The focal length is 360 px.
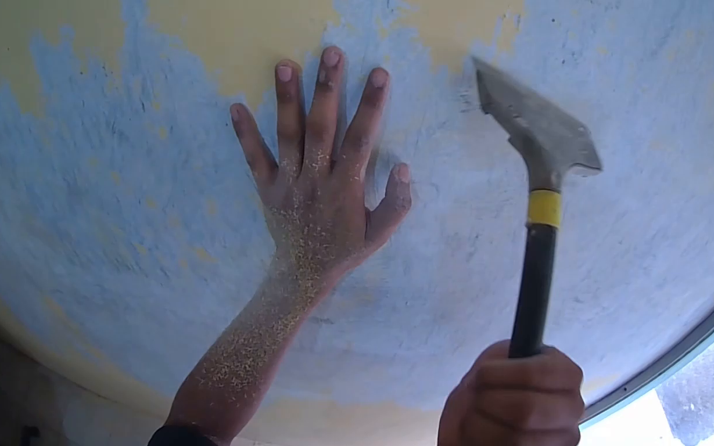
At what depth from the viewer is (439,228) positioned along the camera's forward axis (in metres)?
0.31

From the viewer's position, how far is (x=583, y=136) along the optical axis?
200 mm

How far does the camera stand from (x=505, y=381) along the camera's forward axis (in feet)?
0.49

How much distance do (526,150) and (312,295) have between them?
0.20 meters

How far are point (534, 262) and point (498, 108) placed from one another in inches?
3.56

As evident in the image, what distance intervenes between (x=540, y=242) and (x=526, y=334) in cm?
5.1

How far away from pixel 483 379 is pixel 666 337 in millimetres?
816

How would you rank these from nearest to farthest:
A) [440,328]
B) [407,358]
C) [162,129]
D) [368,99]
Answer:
[368,99] < [162,129] < [440,328] < [407,358]

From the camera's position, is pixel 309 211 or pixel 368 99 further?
pixel 309 211

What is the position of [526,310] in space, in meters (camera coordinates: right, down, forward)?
(0.090, 0.050, 0.173)

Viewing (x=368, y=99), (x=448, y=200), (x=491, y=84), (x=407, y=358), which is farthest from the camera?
(x=407, y=358)

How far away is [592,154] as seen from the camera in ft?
0.65

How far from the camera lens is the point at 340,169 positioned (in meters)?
0.24

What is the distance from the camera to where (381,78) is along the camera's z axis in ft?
0.69

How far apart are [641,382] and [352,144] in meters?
1.21

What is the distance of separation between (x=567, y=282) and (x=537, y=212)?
0.865 ft

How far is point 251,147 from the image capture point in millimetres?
242

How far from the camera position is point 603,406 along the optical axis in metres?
0.92

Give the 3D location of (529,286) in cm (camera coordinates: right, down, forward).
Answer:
(9.2, 3.7, 17.6)

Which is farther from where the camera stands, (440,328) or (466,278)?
(440,328)

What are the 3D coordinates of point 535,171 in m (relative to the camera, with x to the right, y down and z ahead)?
(0.103, -0.028, 0.187)

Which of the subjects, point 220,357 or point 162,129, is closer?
point 162,129

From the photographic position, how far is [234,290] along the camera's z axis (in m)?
0.39
